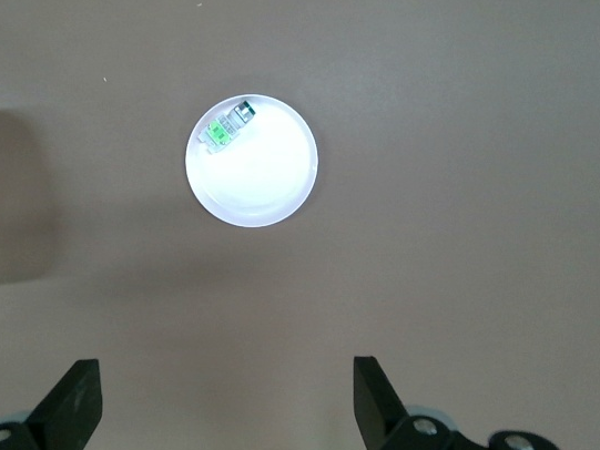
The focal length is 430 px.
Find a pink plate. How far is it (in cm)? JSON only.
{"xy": [264, 181], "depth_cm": 61.8}
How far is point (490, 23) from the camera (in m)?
0.576
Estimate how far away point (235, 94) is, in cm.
60.3
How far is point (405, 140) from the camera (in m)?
0.606
